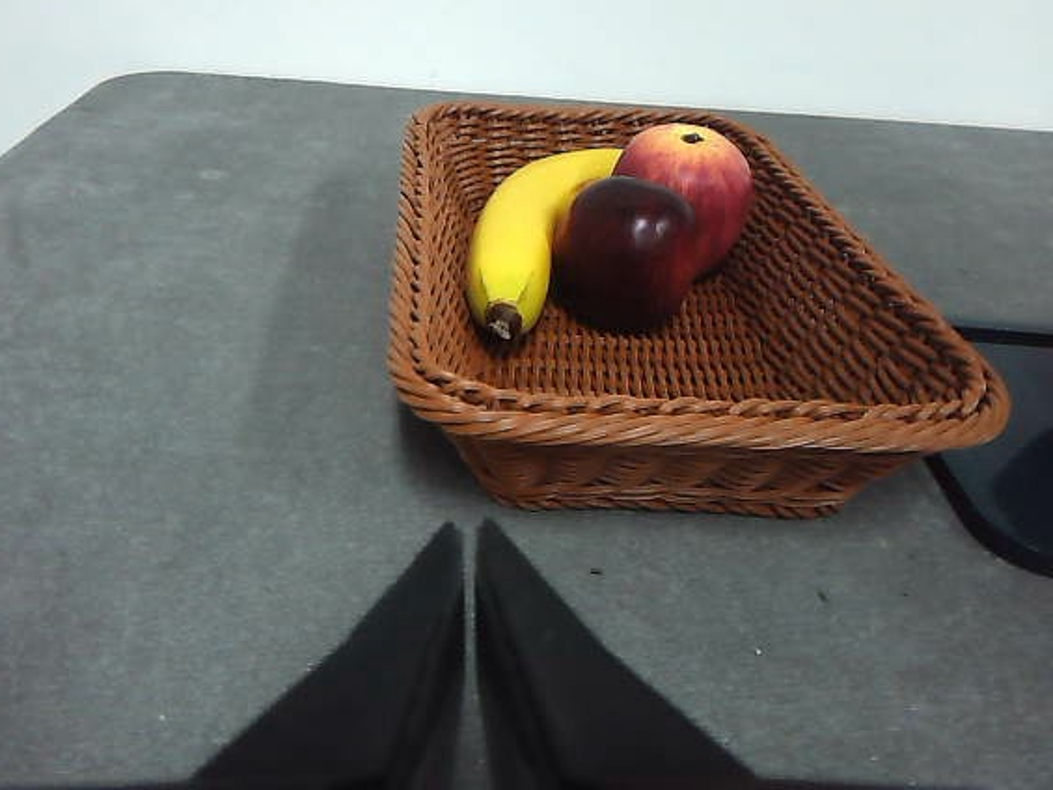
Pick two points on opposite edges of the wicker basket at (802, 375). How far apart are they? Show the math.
Real size ≈ 19.5 cm
Edges: (391, 301), (946, 321)
Apparent size = √((946 − 391)² + (321 − 301)²) = 555 px
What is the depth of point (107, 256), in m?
0.44
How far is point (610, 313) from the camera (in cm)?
37.4
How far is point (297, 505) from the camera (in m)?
0.29
